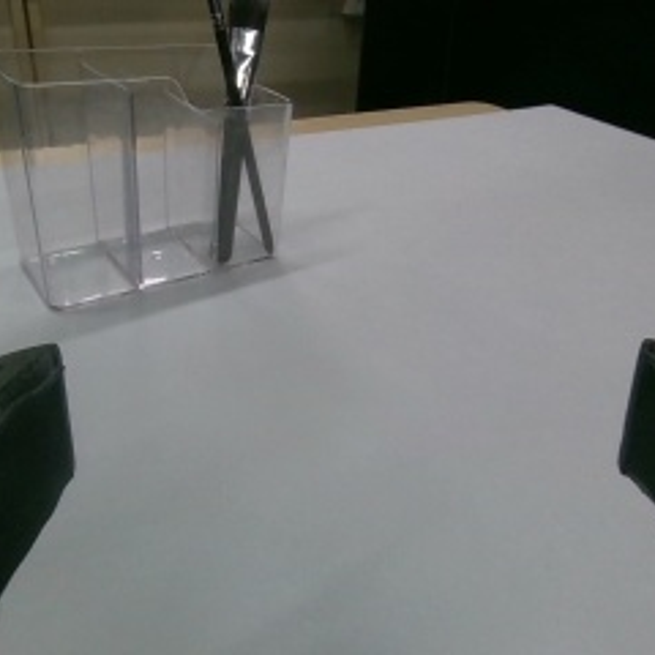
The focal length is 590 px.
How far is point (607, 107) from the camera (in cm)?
113.9
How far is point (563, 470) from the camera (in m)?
0.22
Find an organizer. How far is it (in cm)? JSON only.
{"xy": [126, 143], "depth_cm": 24.6}
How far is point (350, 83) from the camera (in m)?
1.94
